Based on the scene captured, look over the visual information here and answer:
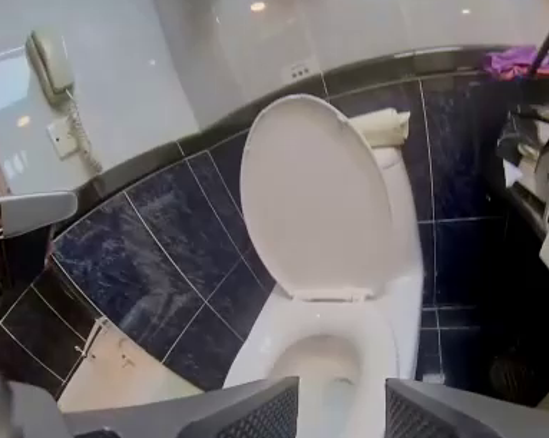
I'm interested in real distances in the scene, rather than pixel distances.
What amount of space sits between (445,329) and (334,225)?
0.64 metres

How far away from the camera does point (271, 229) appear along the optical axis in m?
0.54

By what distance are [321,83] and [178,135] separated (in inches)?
18.51

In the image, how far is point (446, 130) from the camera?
431 mm

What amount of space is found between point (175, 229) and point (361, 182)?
0.55 m

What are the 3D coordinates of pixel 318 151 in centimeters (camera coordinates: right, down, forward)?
(8.2, -13.6, 42.7)

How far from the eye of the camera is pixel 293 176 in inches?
18.67

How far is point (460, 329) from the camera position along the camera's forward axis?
1.719 ft

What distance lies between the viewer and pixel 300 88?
0.57m

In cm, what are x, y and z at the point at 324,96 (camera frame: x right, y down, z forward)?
(11.4, -32.8, 55.3)

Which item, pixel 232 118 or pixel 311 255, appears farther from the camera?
pixel 232 118

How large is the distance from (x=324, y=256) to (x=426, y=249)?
39.7 centimetres

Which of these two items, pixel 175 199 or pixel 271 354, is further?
pixel 175 199

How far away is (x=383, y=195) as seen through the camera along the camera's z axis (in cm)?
36.9

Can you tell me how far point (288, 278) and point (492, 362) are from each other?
742 millimetres

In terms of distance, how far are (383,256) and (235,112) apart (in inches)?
24.35

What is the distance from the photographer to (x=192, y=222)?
0.73 metres

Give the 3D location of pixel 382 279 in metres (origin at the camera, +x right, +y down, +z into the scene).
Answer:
(0.226, 0.126, 0.409)

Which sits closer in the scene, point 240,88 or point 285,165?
point 285,165

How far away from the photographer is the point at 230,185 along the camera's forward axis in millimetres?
866

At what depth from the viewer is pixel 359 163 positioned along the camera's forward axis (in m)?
0.38
